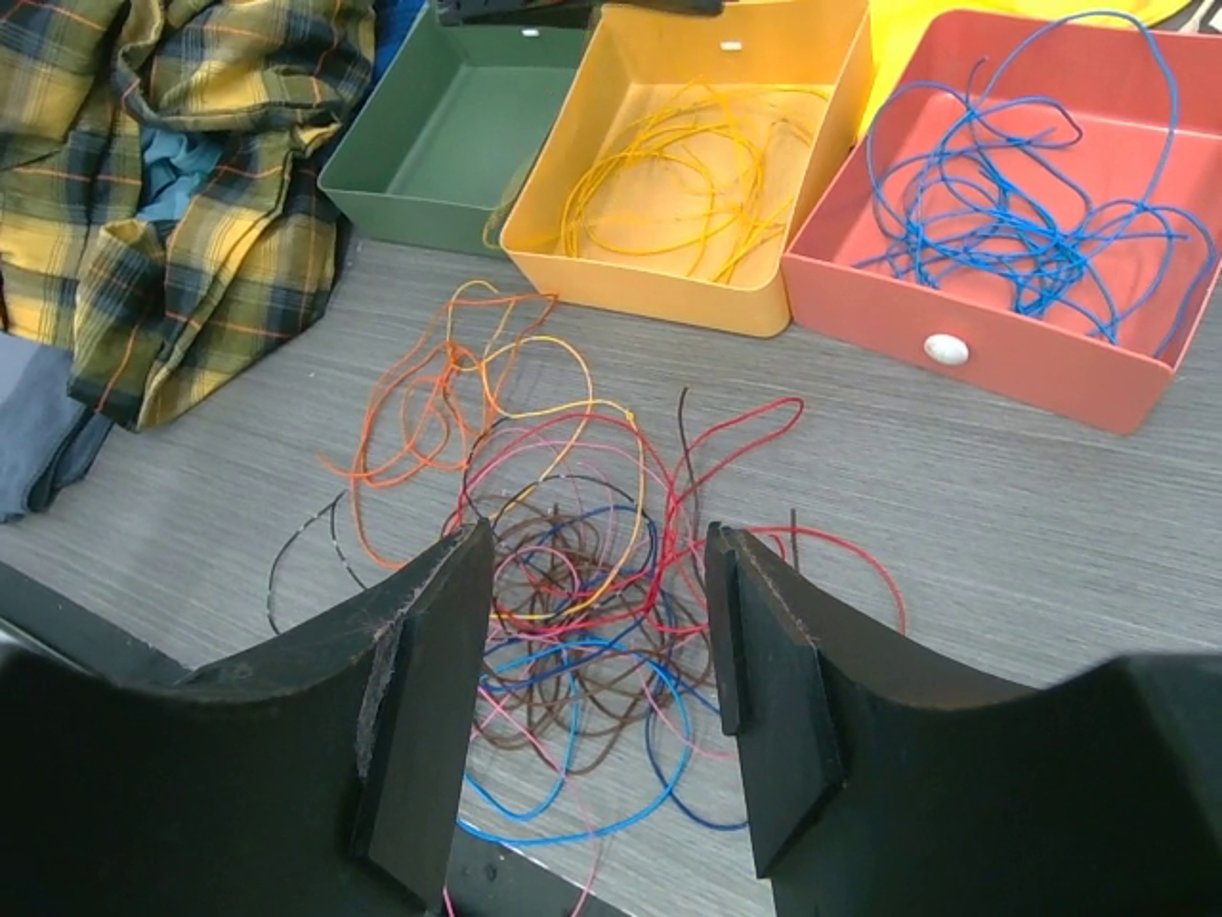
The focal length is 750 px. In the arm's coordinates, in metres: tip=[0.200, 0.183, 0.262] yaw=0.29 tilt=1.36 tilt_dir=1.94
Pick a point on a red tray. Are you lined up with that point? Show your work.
Red tray: pixel (957, 329)
Going straight down, the gripper lands at: (779, 720)
Gap right in the picture ≈ 0.109 m
Gap up in the picture ≈ 0.169 m
Picture right, in the arm's axes = (cos(yaw), sin(yaw)) = (cos(0.29), sin(0.29)) = (0.958, 0.286)
Picture up, in the arm's axes = (-sin(yaw), cos(yaw)) = (-0.286, 0.958)
Move = gap right × picture right + gap up × picture up = 0.109 × (0.958, 0.286) + 0.169 × (-0.286, 0.958) = (0.056, 0.193) m
Goal = tip + move = (0.200, 0.183) + (0.056, 0.193) = (0.256, 0.376) m
Distance to move = √(0.056² + 0.193²) = 0.201 m
Lined up (within 0.02 m)? 0.201 ≥ 0.02, so no
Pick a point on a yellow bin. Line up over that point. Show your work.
Yellow bin: pixel (669, 243)
Going straight down, the gripper lands at: (779, 720)
Gap right in the picture ≈ -0.042 m
Gap up in the picture ≈ 0.302 m
Picture right, in the arm's axes = (cos(yaw), sin(yaw)) = (cos(0.29), sin(0.29)) = (0.958, 0.286)
Picture up, in the arm's axes = (-sin(yaw), cos(yaw)) = (-0.286, 0.958)
Move = gap right × picture right + gap up × picture up = -0.042 × (0.958, 0.286) + 0.302 × (-0.286, 0.958) = (-0.127, 0.277) m
Goal = tip + move = (0.200, 0.183) + (-0.127, 0.277) = (0.073, 0.460) m
Distance to move = √((-0.127)² + 0.277²) = 0.305 m
Lined up before the move (within 0.02 m)? 0.305 ≥ 0.02, so no
